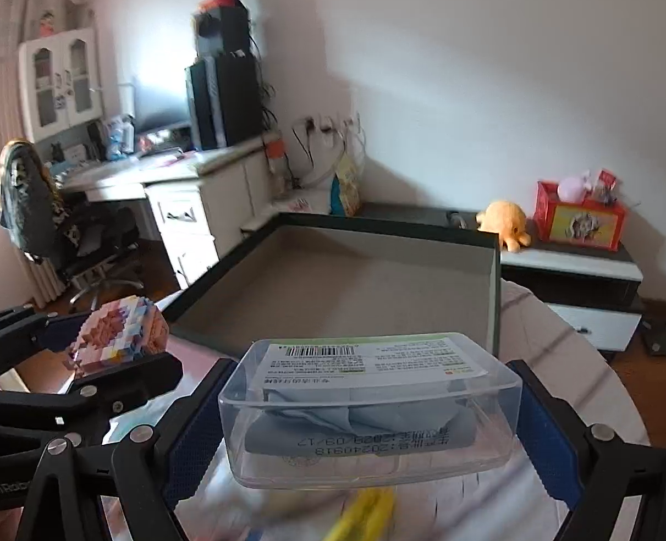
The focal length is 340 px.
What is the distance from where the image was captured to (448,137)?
116.0cm

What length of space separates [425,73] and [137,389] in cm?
129.5

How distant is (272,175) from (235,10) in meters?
0.731

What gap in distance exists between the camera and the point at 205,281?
1.075 feet

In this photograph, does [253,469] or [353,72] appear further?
[353,72]

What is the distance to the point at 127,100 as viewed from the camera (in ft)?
5.385

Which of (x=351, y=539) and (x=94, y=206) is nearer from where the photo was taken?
(x=351, y=539)

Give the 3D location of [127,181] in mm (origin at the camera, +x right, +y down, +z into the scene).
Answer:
(-831, -350, 1149)

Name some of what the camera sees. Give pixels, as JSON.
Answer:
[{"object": "clear plastic box", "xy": [370, 407]}]

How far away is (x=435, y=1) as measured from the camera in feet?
2.970

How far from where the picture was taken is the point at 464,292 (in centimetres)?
34.3

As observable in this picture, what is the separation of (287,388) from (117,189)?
148.0 cm

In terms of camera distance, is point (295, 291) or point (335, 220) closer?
point (295, 291)

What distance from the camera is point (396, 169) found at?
4.276 ft

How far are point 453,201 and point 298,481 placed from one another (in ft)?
4.400

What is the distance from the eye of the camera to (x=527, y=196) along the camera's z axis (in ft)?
3.767

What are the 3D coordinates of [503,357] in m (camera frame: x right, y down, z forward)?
(0.147, 0.076, 0.262)

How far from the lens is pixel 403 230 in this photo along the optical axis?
383mm
